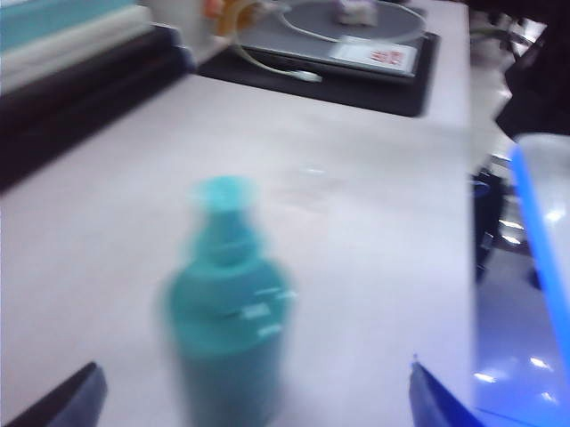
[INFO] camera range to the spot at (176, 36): 45.7 centimeters
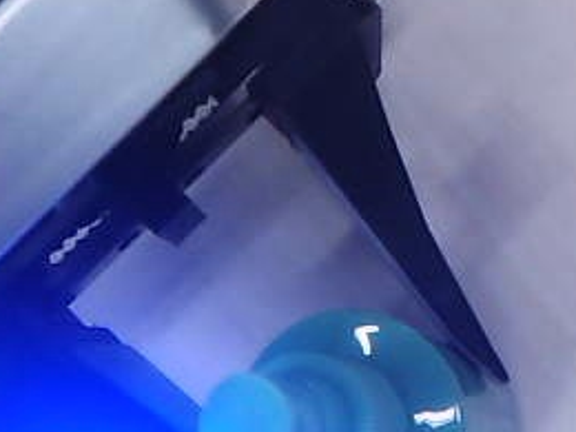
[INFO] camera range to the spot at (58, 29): 12.1 centimeters
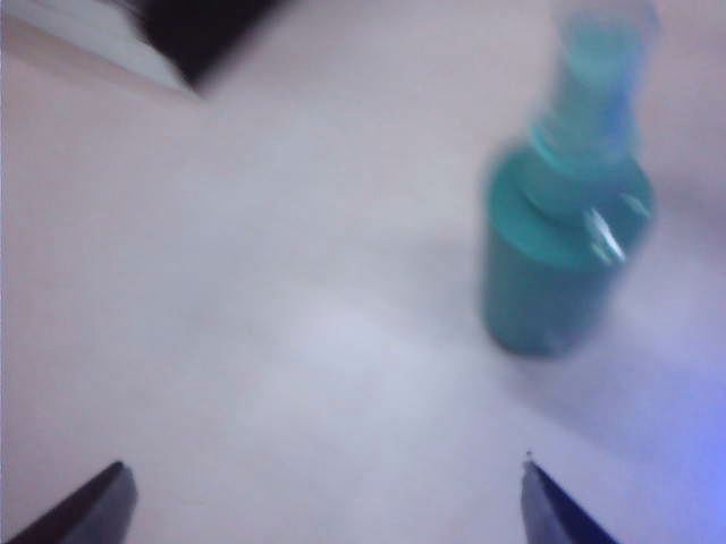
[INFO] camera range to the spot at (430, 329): 21.2 centimeters
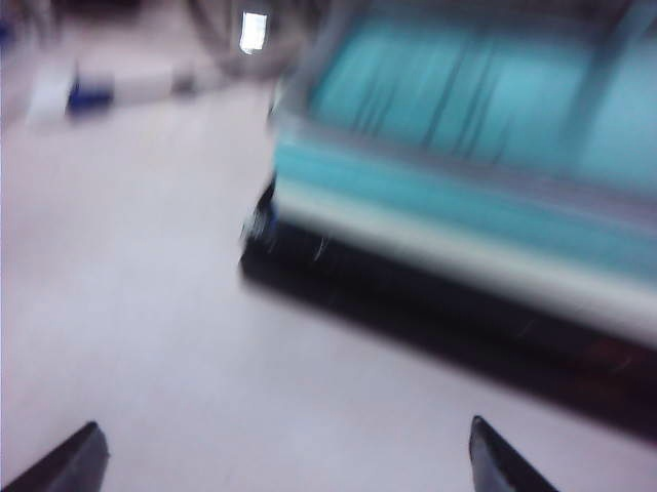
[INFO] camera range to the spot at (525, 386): 28.3 centimeters
